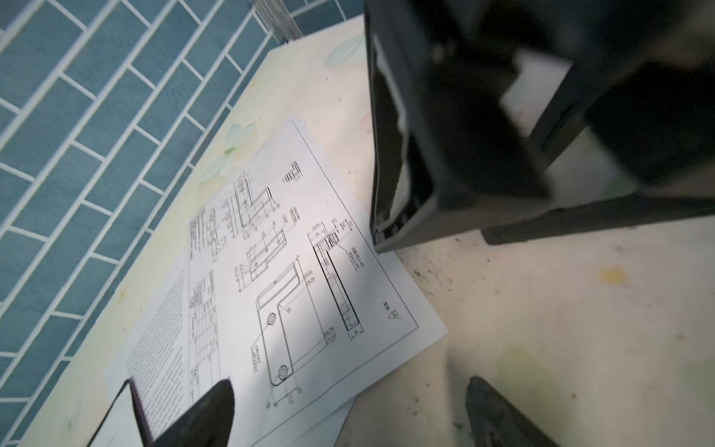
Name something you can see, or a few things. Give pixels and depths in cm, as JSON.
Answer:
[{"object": "drawing sheet", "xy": [302, 271], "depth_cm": 19.0}]

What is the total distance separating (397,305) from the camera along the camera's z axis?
14.2cm

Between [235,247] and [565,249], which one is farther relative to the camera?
[235,247]

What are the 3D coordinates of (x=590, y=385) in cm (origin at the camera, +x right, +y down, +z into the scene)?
(8.9, 4.9, 9.2)

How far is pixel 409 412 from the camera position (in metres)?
0.12

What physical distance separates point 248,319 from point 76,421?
0.27 meters

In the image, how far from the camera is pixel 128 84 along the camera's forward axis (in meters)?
0.36

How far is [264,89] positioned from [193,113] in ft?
0.46

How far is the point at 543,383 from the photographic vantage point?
0.322 ft

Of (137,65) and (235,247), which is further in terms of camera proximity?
(137,65)

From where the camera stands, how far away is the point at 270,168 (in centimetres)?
27.7

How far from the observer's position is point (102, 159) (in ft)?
1.19

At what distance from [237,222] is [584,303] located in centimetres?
27.5

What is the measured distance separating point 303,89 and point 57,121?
322 mm

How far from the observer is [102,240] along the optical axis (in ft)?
1.26

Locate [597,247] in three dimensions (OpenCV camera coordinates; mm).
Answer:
(107, 2, 107)

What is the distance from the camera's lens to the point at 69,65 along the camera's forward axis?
1.052ft

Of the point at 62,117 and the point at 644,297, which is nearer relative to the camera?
the point at 644,297
